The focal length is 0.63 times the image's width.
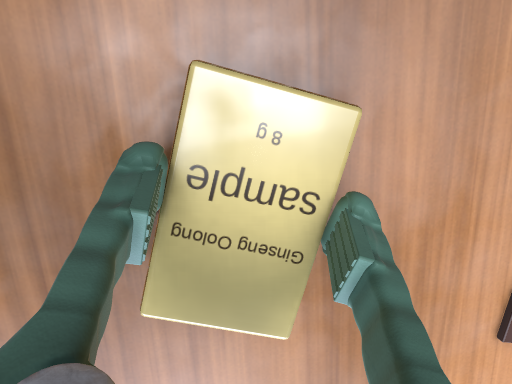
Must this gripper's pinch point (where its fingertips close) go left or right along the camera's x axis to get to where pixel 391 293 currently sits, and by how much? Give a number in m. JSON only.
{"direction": "right", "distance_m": 0.042}

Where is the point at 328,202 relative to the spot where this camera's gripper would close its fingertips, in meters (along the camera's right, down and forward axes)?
(0.033, 0.001, 0.001)

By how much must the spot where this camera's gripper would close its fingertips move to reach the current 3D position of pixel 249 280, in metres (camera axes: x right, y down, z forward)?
(0.000, 0.035, 0.007)

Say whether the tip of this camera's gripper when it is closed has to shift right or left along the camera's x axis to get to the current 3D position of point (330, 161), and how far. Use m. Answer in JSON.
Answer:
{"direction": "right", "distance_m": 0.032}

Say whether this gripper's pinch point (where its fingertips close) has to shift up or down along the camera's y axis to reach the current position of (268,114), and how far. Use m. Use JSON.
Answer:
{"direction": "up", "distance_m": 0.033}

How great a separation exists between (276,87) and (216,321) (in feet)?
0.337

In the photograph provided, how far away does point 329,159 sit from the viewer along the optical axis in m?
0.132

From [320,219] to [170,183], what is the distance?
0.063m

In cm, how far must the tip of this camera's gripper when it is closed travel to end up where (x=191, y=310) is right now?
5.5

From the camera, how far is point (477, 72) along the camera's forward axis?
172mm

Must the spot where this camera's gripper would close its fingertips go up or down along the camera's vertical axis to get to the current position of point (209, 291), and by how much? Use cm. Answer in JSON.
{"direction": "down", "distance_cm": 4.0}

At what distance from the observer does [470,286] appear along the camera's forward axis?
0.670ft

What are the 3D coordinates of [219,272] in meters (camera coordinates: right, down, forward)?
(-0.016, 0.034, 0.140)

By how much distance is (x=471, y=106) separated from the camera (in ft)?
0.577

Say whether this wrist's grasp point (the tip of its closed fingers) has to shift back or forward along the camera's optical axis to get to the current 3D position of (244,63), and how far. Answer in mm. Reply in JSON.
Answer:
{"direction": "forward", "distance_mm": 24}

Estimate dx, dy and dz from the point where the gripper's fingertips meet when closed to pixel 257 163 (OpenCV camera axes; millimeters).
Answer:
(3, -15, -6)

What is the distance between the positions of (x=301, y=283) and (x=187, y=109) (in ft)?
0.288

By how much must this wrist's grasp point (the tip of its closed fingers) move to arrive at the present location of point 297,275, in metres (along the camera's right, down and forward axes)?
(0.021, 0.033, 0.008)

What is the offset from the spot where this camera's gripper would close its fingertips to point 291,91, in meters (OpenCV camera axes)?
(0.016, -0.042, -0.011)

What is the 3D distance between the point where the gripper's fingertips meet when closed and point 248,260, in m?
0.026
